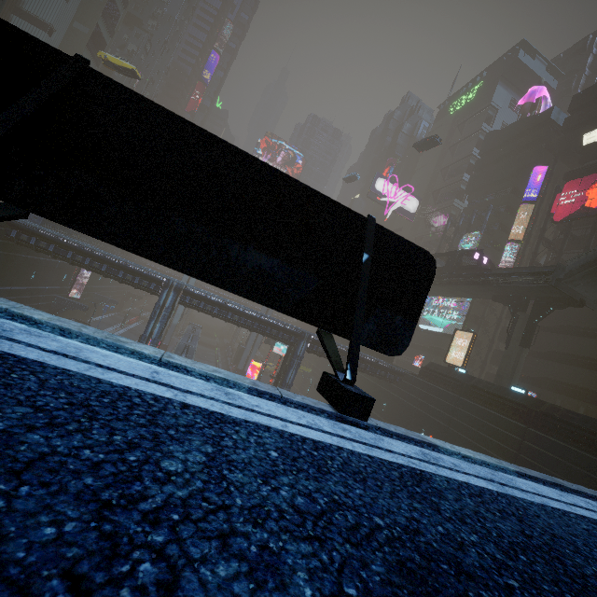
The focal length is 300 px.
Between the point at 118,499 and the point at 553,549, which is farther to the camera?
the point at 553,549

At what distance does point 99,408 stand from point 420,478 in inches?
92.4

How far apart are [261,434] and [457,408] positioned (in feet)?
96.7

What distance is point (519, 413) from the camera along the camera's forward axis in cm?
2203

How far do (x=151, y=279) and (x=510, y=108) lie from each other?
271 ft

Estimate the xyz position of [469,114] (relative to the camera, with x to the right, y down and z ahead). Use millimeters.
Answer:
(40105, -43165, 69938)

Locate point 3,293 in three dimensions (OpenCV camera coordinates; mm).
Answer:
(-25963, -451, 26250)

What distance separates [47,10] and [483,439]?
77.2 meters

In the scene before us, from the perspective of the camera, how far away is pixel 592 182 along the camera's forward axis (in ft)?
106

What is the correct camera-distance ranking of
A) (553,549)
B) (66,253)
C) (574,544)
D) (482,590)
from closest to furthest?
(482,590), (553,549), (574,544), (66,253)

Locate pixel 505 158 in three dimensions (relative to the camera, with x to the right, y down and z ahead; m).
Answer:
(33.92, -23.05, 49.00)

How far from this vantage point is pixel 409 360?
50281mm

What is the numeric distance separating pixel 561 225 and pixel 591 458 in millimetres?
30380

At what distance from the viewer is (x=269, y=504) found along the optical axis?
4.41ft

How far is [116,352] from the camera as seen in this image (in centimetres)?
259

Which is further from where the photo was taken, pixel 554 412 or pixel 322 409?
pixel 554 412

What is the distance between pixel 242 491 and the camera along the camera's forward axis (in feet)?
4.46

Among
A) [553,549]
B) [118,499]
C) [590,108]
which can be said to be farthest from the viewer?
[590,108]

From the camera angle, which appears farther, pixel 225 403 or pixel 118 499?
pixel 225 403

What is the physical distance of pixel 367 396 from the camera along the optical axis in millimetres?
3410

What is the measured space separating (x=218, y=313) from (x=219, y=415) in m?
27.1

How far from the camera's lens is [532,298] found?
2861 centimetres

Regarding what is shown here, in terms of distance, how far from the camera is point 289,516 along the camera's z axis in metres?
1.32
